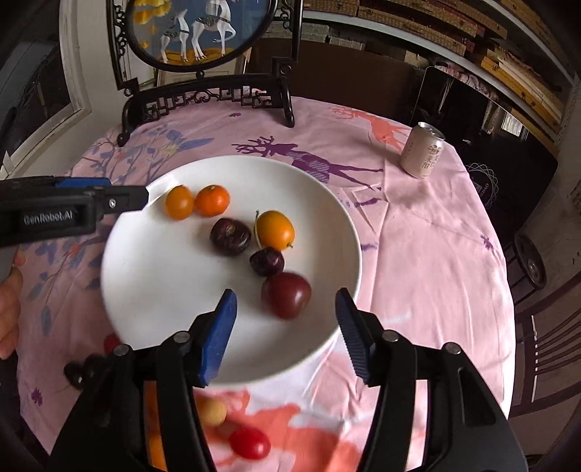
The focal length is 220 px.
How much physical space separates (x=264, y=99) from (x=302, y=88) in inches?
26.24

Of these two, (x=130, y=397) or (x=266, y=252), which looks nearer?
(x=130, y=397)

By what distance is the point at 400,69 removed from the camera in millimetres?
690

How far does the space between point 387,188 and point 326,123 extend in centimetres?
21.2

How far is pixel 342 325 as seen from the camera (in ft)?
0.34

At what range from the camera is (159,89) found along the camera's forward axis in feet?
1.12

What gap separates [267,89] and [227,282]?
16.11 inches

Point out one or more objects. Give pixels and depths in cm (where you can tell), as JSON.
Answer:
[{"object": "pink cloth worktop", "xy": [429, 254], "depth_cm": 23.6}, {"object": "stemmed cherry", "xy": [267, 261], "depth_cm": 18.9}, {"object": "red cherry tomato", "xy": [251, 443]}, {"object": "glossy red plum", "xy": [286, 295], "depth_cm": 16.2}]

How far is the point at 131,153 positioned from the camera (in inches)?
13.16

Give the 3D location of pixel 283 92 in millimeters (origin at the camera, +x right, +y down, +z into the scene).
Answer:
(-9, -290, 381)

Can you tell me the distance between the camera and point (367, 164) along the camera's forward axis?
1.103 feet

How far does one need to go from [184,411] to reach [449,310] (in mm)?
260

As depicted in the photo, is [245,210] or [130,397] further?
[245,210]

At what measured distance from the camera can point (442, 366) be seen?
0.179ft

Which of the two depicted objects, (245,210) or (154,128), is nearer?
(245,210)

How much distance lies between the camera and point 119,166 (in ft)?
1.02

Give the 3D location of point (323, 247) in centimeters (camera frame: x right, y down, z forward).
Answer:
(3.6, 1.0, 22.1)

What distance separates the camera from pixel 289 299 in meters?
0.16
